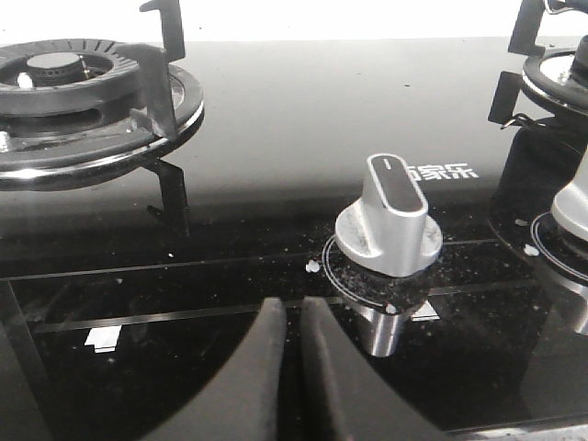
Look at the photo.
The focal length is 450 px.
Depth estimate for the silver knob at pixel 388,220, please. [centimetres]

About 15.8 cm.

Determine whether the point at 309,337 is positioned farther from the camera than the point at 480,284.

No.

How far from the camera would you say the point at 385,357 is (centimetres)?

About 14.9 cm.

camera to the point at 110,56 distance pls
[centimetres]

About 31.4 cm.

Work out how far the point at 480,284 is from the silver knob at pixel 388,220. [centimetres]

About 5.2 cm.

